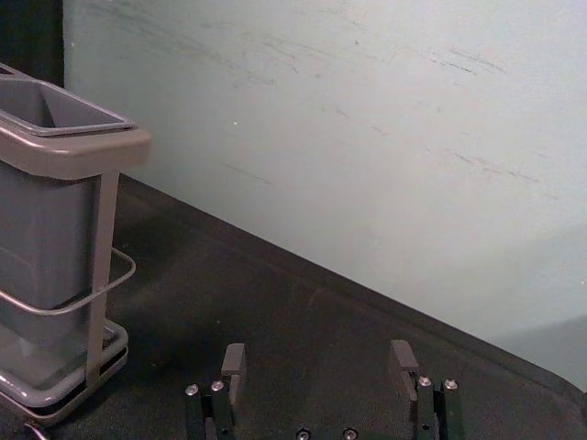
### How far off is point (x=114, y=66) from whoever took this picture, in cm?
Point (x=114, y=66) sits about 75.6 centimeters away.

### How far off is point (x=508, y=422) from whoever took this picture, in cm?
Point (x=508, y=422) sits about 30.9 centimeters away.

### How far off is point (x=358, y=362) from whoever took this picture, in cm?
Point (x=358, y=362) sits about 31.6 centimeters away.

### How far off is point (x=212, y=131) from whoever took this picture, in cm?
Point (x=212, y=131) sits about 73.8 centimeters away.

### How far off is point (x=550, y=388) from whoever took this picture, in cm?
Point (x=550, y=388) sits about 35.2 centimeters away.

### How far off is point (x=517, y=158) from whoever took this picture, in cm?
Point (x=517, y=158) sits about 58.6 centimeters away.

